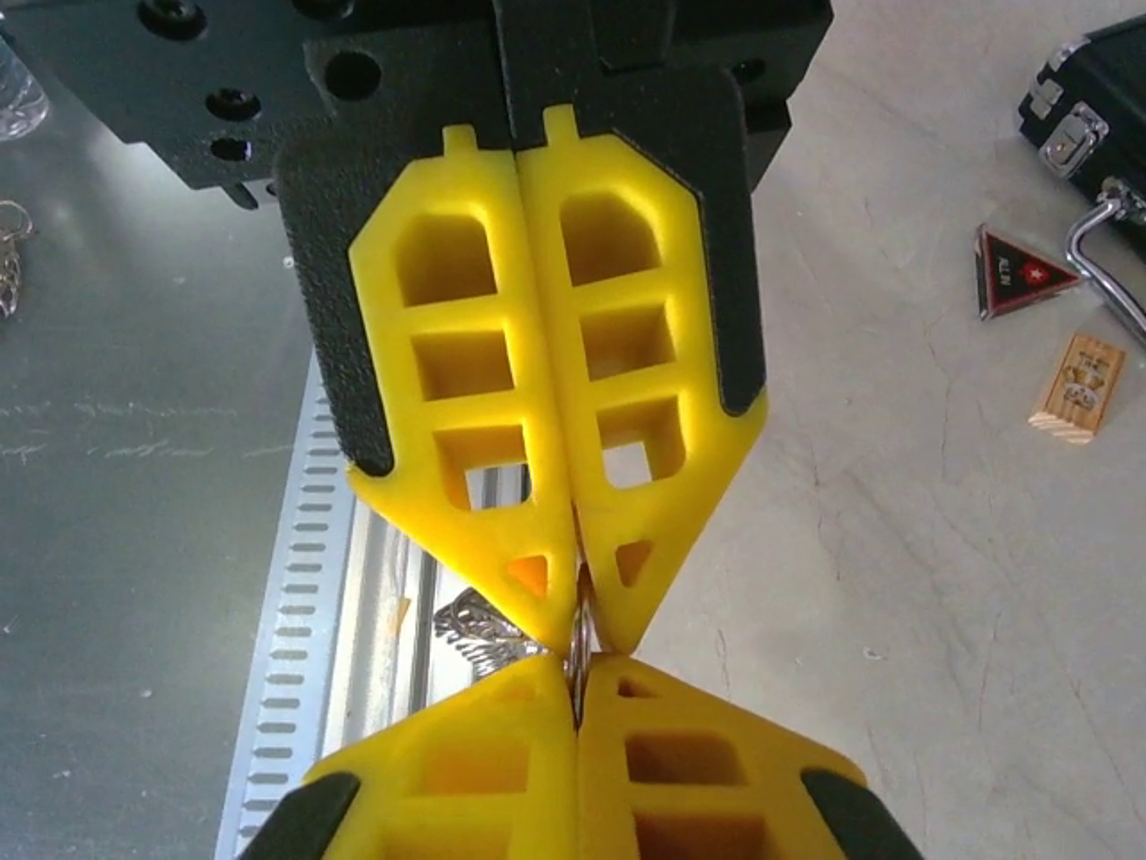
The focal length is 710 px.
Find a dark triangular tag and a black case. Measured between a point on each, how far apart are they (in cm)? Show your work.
Dark triangular tag: pixel (1016, 276), depth ≈ 41.6 cm
Black case: pixel (1084, 106), depth ≈ 41.5 cm
Gap in the image plane ≈ 10.8 cm
Depth gap = 41.6 − 41.5 = 0.1 cm
Straight-line distance = √(gap in the image plane² + depth gap²) = √(10.8² + 0.1²) = 10.8 cm
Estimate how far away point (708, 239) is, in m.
0.08
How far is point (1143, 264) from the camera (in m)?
0.42
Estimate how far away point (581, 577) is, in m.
0.09
